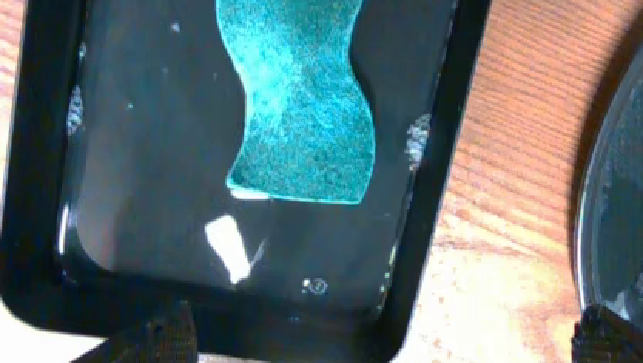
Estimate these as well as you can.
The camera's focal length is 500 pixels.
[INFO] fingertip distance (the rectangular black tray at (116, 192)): 20.7 centimeters
